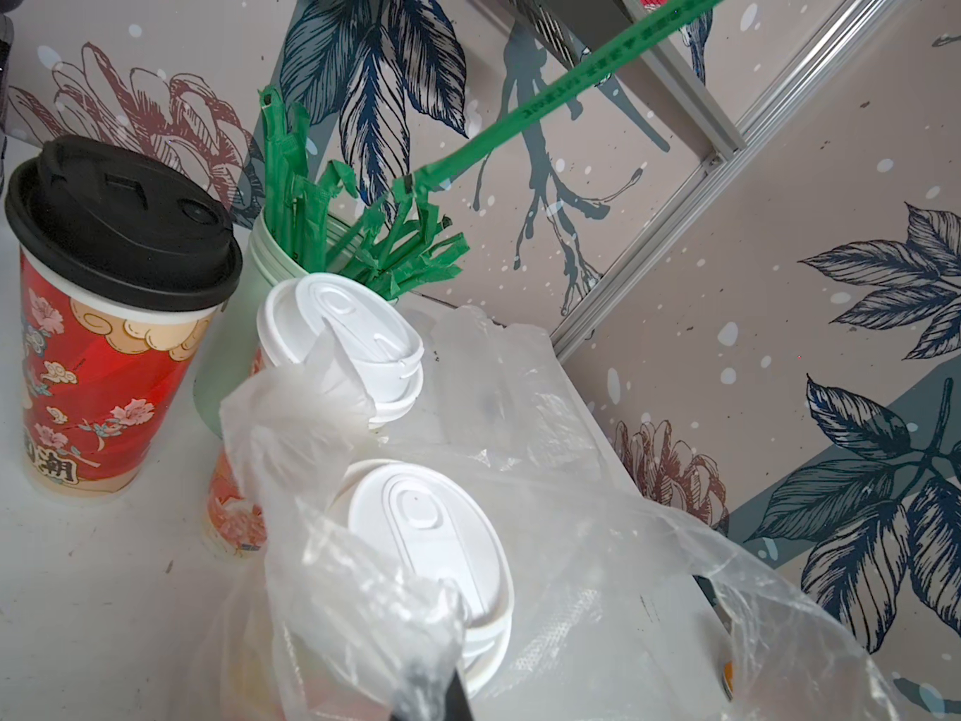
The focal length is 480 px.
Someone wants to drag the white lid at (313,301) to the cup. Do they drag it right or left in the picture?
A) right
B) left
B)
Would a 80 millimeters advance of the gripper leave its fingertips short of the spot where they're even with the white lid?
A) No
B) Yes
B)
